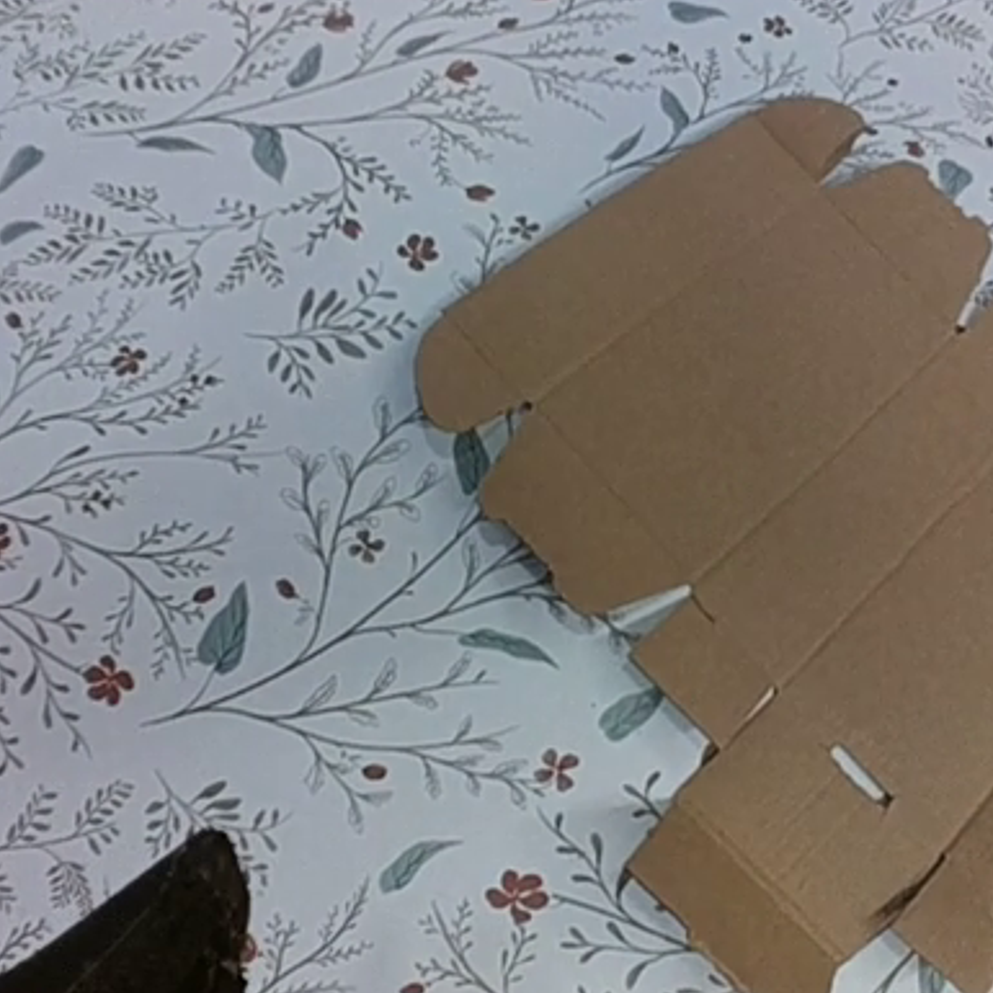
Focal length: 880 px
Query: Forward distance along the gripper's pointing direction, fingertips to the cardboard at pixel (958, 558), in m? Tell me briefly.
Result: 0.223 m.
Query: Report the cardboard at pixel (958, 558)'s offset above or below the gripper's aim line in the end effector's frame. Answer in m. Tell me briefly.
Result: You'd move 0.095 m down.
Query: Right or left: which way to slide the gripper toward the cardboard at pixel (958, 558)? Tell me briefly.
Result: Right!
